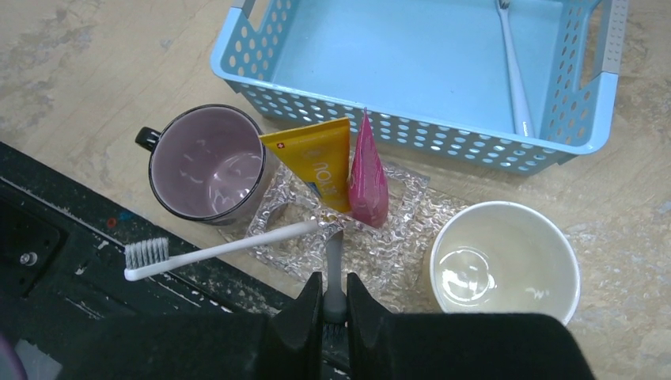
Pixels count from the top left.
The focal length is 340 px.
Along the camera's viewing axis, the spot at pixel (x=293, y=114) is 318 mm out.
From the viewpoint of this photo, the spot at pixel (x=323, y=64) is 356 mm away.
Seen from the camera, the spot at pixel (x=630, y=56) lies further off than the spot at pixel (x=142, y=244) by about 158 mm.
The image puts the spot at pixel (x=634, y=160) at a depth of 298 mm.
